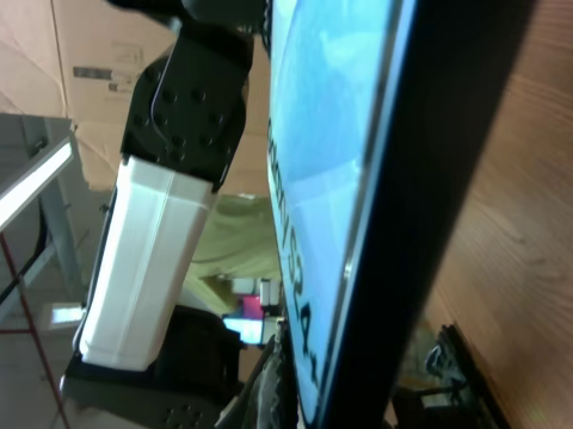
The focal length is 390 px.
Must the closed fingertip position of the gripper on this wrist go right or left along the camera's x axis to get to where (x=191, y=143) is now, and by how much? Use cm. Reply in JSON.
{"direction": "left", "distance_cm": 6.0}

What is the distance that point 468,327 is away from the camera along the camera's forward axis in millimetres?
533

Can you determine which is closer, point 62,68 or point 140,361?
point 140,361

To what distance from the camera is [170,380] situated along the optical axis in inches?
12.64

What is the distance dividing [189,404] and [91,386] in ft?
0.248

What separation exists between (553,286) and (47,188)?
14.191 feet

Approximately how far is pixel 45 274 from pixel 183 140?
4548 millimetres

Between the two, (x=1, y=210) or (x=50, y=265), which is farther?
(x=50, y=265)

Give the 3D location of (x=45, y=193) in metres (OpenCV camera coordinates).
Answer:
(-2.282, -0.200, 3.855)

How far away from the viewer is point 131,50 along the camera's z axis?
2.501 ft

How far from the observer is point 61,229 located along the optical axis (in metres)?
4.009

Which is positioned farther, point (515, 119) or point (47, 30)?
point (47, 30)

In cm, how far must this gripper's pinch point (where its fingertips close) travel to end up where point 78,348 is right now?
27.6

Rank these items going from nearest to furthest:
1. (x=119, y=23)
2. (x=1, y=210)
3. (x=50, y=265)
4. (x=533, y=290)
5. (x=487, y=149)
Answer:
(x=533, y=290)
(x=487, y=149)
(x=119, y=23)
(x=1, y=210)
(x=50, y=265)

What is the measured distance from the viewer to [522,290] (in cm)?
42.7

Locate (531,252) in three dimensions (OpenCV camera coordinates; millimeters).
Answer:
(276, 42, 414)

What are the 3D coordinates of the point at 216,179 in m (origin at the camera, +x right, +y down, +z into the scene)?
(-0.040, -0.021, 0.230)

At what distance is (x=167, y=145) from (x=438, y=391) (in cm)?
50.1

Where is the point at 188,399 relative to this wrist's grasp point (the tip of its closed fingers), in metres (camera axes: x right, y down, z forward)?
(-0.087, 0.117, 0.227)

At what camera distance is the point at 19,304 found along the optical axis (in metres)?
3.866

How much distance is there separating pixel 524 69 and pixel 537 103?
52mm

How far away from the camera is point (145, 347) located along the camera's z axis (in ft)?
0.991

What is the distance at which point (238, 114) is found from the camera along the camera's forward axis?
0.224 metres

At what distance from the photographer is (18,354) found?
3836 millimetres

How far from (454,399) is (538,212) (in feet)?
0.917

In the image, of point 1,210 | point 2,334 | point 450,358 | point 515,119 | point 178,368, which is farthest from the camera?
point 2,334

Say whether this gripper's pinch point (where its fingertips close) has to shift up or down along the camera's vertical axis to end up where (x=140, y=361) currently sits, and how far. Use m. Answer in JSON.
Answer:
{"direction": "down", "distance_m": 0.080}
